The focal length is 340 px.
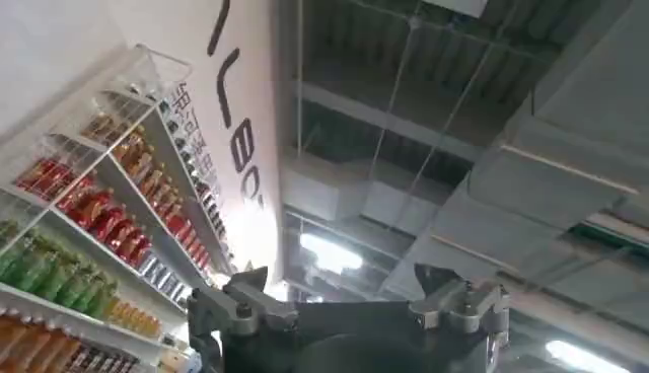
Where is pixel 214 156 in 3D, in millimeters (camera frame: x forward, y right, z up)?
(3187, -1084, 347)

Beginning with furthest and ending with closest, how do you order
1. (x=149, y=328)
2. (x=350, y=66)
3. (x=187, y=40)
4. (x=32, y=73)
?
(x=350, y=66)
(x=149, y=328)
(x=187, y=40)
(x=32, y=73)

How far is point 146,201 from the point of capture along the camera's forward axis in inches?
76.12

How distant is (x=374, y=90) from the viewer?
3.72 metres

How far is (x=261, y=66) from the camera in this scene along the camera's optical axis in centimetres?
332.3

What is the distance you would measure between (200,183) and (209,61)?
0.92m

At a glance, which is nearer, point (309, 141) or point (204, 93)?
point (204, 93)

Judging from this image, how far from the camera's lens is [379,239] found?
20.021 feet

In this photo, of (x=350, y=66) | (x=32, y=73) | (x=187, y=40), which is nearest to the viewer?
(x=32, y=73)

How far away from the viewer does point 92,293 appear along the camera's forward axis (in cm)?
181.8

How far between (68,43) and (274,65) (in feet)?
7.78

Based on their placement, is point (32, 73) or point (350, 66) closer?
point (32, 73)

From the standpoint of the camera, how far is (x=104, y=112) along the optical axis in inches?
65.14

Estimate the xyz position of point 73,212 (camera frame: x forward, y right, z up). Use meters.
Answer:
(1.565, -1.202, -0.090)

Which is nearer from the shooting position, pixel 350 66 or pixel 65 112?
pixel 65 112

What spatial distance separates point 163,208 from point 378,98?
2467 millimetres

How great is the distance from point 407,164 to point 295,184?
1.81 meters

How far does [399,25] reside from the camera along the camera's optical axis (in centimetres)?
335.5

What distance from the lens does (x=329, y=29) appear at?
3.84 m

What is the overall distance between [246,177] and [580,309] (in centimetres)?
507.3

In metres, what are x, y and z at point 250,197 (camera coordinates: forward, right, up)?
(4.651, -1.072, -0.055)

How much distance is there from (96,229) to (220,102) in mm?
1549

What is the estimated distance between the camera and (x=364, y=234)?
616.8cm
